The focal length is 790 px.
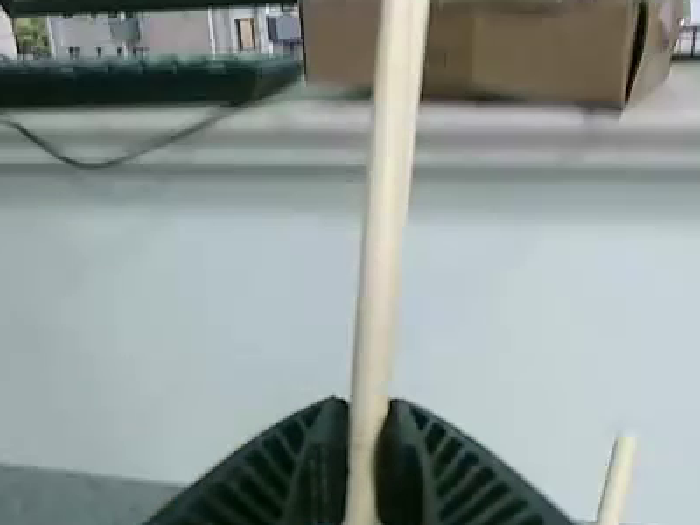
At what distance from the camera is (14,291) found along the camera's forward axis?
1.830ft

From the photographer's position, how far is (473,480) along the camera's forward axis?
104mm

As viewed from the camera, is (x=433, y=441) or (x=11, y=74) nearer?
(x=433, y=441)

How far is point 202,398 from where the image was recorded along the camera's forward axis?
21.33 inches

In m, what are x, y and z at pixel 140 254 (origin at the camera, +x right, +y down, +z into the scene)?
(-0.132, -0.005, 0.516)

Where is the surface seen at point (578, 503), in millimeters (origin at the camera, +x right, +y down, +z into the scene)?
(142, 150, 480)

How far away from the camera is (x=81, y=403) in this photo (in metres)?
0.58

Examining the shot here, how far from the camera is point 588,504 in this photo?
479 mm

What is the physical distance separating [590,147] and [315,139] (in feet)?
0.47

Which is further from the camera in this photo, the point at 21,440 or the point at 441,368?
the point at 21,440

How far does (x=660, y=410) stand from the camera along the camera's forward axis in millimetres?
442

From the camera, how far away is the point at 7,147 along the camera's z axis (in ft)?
1.62

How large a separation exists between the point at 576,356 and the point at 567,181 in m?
0.10

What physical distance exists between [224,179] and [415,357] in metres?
0.16

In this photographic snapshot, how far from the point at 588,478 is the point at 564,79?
24.7cm

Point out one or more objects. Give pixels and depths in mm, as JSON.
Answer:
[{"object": "cardboard box", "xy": [490, 44], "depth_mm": 380}]

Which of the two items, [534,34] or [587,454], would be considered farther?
[587,454]

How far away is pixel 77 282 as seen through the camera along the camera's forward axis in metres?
0.54
